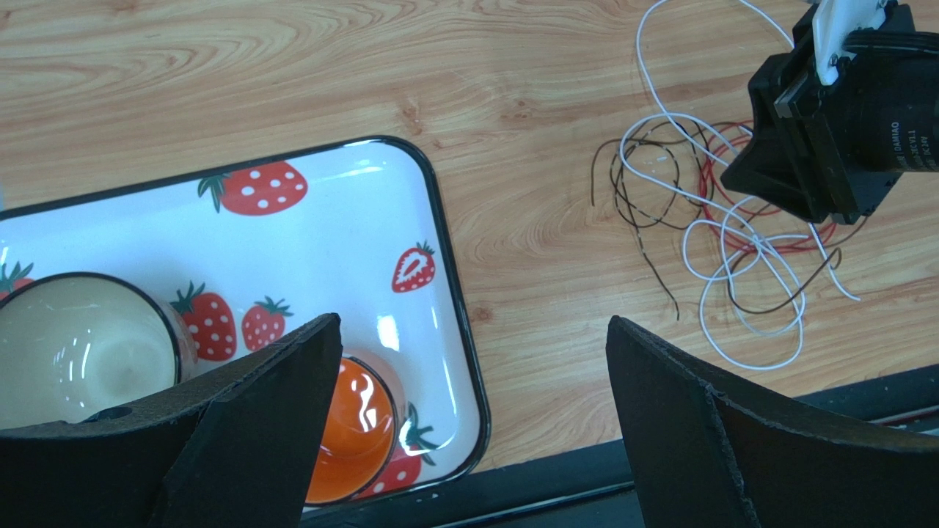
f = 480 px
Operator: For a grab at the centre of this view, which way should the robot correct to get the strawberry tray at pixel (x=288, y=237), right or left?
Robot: Left
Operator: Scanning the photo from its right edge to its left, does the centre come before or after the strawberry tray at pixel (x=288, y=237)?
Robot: Before
